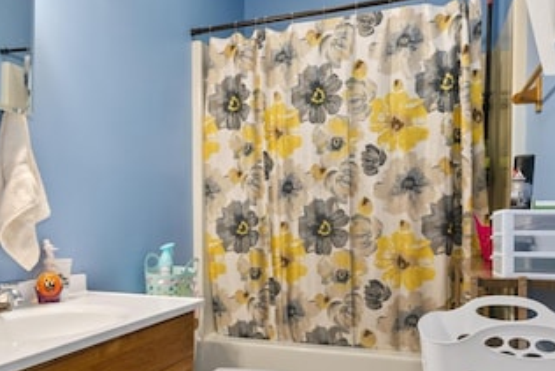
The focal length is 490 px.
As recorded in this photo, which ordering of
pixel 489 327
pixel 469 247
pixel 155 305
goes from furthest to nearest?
pixel 469 247, pixel 155 305, pixel 489 327

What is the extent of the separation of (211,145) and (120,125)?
0.71 metres

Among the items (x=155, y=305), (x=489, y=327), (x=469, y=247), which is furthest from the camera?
(x=469, y=247)

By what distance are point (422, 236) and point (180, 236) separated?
3.90 ft

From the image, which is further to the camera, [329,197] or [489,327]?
[329,197]

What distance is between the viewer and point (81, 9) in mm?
1850

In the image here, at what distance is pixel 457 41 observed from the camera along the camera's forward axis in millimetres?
2382

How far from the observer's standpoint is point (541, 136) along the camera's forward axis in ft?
6.21

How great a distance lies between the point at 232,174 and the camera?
104 inches

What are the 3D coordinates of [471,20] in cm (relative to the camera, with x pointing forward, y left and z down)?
(238, -88, -75)

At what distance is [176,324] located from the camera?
60.3 inches

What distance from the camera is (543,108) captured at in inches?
72.8

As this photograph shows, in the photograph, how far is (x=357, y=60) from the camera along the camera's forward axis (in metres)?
2.48

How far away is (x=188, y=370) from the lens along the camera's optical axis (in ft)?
5.26

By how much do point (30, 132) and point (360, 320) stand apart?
1713 millimetres

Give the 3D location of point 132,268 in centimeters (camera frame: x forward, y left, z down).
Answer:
(209, 64, 36)

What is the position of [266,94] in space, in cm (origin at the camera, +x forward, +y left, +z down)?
(261, 7, -48)

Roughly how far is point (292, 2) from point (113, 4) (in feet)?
5.18

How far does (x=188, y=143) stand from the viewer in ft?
8.66

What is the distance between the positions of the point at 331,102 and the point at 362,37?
343 millimetres

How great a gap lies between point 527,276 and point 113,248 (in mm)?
1466

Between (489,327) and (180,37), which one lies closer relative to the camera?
(489,327)

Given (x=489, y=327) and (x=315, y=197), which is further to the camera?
(x=315, y=197)
